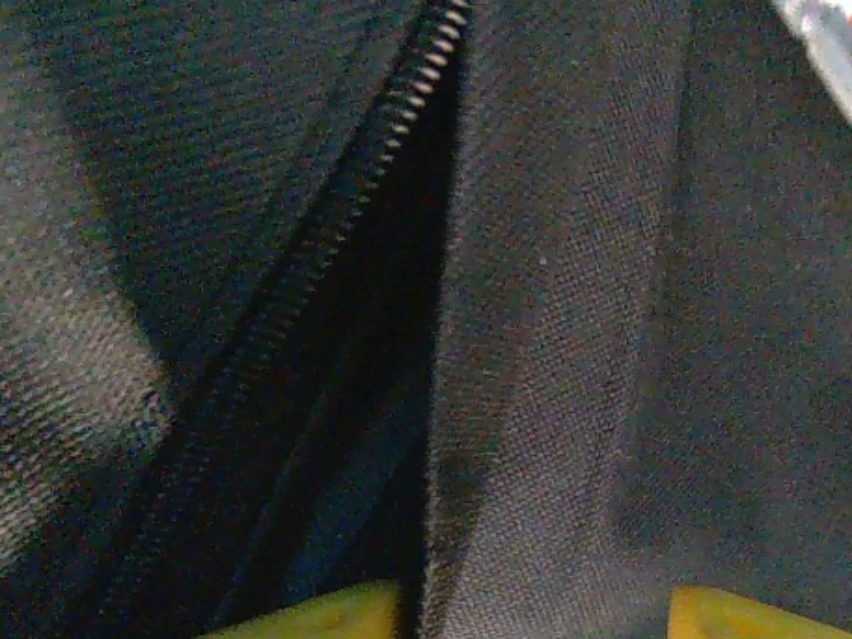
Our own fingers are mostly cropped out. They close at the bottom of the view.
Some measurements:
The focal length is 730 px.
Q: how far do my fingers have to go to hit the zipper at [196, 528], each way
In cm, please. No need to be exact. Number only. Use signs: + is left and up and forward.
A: [4, 2, -1]
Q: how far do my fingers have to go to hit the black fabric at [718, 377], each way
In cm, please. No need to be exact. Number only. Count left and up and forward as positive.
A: [-3, 1, 5]
